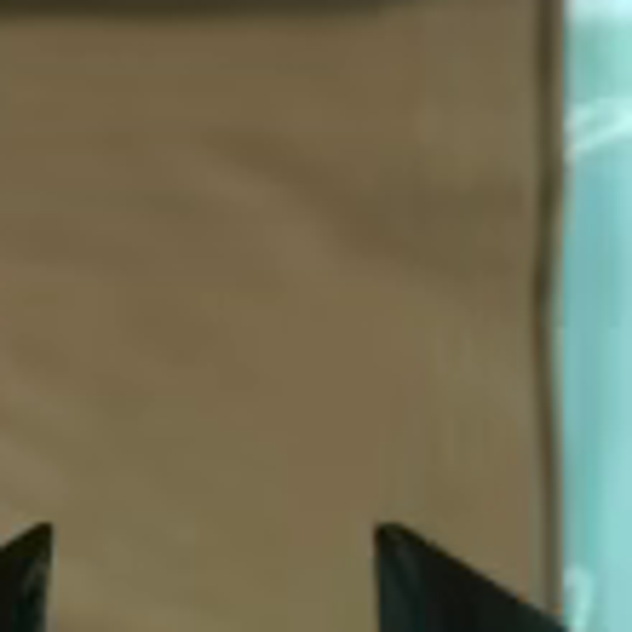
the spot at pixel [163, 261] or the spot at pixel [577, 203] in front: the spot at pixel [577, 203]
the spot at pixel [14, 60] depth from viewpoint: 27 cm
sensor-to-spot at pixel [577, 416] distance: 25 cm
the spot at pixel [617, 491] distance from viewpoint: 25 cm
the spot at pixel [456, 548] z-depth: 27 cm
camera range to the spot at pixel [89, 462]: 30 cm
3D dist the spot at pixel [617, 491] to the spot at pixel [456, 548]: 4 cm
